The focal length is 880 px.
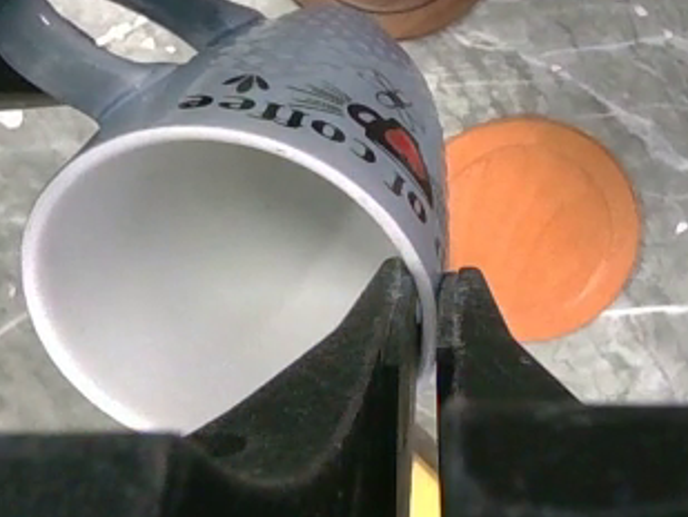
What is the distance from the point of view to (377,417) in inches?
3.43

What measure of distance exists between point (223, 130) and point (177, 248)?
5.3 cm

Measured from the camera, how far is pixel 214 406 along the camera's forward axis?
0.172 metres

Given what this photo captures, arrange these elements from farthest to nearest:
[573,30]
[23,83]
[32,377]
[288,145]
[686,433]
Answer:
1. [32,377]
2. [573,30]
3. [23,83]
4. [288,145]
5. [686,433]

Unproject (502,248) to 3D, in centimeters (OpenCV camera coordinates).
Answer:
(6.1, -0.4, 33.5)

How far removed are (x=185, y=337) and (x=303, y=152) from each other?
6.4cm

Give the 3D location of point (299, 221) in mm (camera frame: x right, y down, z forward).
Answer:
(-9, -8, 193)

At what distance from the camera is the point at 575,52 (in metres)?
0.310

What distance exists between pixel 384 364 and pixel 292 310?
91 millimetres

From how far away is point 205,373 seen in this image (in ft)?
0.579

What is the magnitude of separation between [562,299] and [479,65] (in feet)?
0.315

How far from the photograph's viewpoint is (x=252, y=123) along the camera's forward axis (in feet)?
0.426

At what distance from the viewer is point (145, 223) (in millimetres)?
167

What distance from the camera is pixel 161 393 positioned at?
17.0 centimetres

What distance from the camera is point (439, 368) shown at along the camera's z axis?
0.328ft

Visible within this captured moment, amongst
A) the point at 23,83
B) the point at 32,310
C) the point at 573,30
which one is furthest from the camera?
the point at 573,30

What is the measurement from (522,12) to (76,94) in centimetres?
20.1

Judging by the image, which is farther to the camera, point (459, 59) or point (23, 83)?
point (459, 59)

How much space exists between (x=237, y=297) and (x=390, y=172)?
0.203ft

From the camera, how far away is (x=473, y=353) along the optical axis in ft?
0.331

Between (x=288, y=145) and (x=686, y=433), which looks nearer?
(x=686, y=433)

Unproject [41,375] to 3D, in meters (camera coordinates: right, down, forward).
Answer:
(-0.126, 0.048, 0.396)
